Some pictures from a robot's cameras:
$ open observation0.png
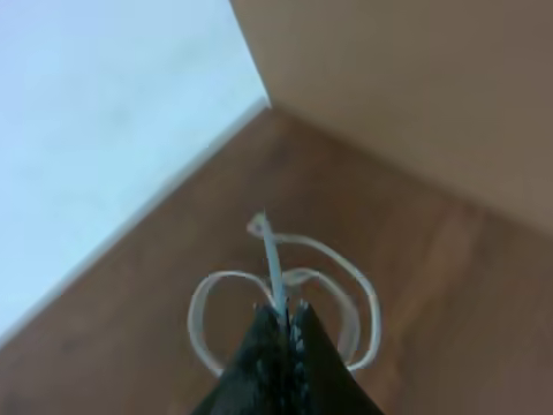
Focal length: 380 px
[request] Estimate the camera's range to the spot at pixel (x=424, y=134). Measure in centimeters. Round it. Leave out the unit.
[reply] 35
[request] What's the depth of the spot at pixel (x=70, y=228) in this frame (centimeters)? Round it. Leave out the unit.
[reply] 44
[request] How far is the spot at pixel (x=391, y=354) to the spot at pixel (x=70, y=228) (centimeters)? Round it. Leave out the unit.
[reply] 37
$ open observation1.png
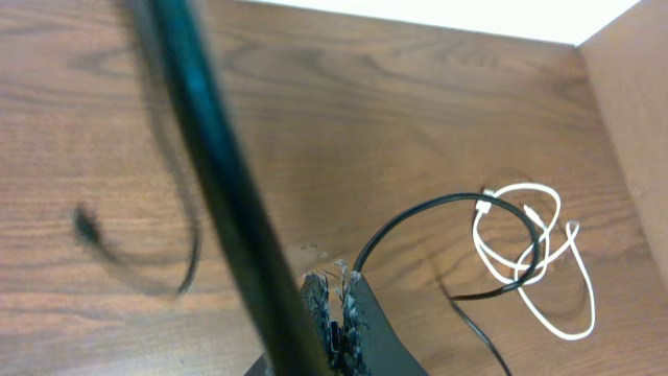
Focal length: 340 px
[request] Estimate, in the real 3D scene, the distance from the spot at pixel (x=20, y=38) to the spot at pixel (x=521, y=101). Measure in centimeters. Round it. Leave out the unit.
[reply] 59
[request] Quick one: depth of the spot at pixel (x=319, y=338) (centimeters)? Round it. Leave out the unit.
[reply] 7
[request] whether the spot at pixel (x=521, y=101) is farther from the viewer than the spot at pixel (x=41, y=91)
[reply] yep
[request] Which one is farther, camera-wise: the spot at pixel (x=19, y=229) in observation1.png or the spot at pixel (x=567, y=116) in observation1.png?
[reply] spot at pixel (x=567, y=116) in observation1.png
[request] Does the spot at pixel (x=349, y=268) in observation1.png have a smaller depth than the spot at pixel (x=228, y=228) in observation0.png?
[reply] yep
